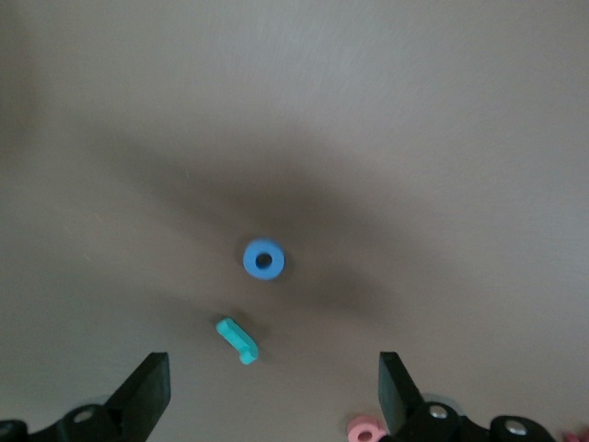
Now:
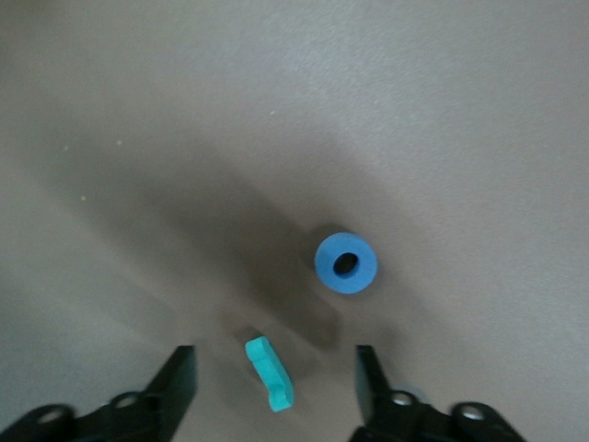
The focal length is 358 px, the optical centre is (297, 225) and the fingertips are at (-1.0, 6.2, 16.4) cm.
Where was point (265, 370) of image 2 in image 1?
[233, 339]
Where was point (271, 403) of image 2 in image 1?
[242, 359]
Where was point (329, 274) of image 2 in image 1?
[254, 269]
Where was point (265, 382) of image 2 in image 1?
[235, 347]
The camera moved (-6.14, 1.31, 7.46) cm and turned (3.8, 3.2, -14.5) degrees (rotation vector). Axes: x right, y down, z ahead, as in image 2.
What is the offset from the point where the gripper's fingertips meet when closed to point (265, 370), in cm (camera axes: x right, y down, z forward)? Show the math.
Match in image 1: (233, 339)
Lens distortion: small
Without the rotation = (233, 339) rotated by (-3.8, -3.2, 14.5) degrees = (180, 344)
Parallax in x = 180 - 265 = -85 px
Pixels from centre = 180 - 297 = -117 px
Depth = (focal length · move right - pixels from centre · move ahead) / parallax = (358 · (-6.14) - (-117) · 7.46) / (-85) = (-2198.12 - (-872.82)) / (-85) = -1325.3 / (-85) = 15.6 cm
Right of the camera = (x - centre x) · depth / focal length = (265 - 297) · 15.6 / 358 = -1.4 cm
Down from the camera = (y - centre y) · depth / focal length = (370 - 225) · 15.6 / 358 = 6.3 cm
From the fingertips = (right, down, depth) - fingertips = (-1.4, 6.3, 15.6) - (-1.0, 6.2, 16.4) = (-0.4, 0.1, -0.8) cm
Would closing now pinch that exact spot? yes
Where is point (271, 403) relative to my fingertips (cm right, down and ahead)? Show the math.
Match in image 1: (242, 359)
Lens distortion: small
Without the rotation = (242, 359) rotated by (-3.8, -3.2, 14.5) degrees = (184, 367)
Parallax in x = 184 - 271 = -87 px
Pixels from centre = 184 - 297 = -113 px
Depth = (focal length · move right - pixels from centre · move ahead) / parallax = (358 · (-6.14) - (-113) · 7.46) / (-87) = (-2198.12 - (-842.98)) / (-87) = -1355.14 / (-87) = 15.6 cm
Right of the camera = (x - centre x) · depth / focal length = (271 - 297) · 15.6 / 358 = -1.1 cm
Down from the camera = (y - centre y) · depth / focal length = (403 - 225) · 15.6 / 358 = 7.8 cm
From the fingertips = (right, down, depth) - fingertips = (-1.1, 7.8, 15.6) - (-1.0, 6.2, 16.4) = (-0.1, 1.6, -0.8) cm
Would closing now pinch that exact spot? maybe
